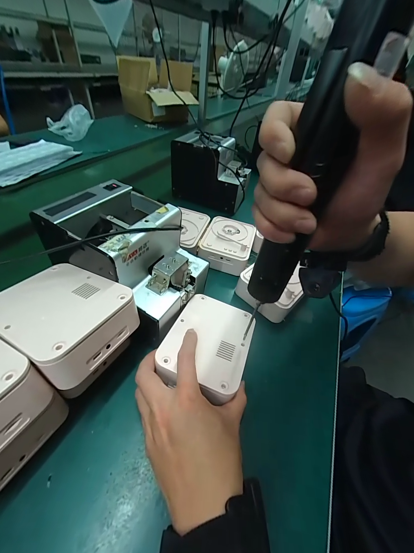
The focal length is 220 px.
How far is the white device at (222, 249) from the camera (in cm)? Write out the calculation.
Edges: (232, 219), (218, 270)
Actual size ≈ 11.1 cm
Apparent size = sqrt((232 - 218)^2 + (270 - 219)^2) = 53 px
Depth = focal length * actual size / apparent size = 220 * 11.1 / 53 = 46.1 cm
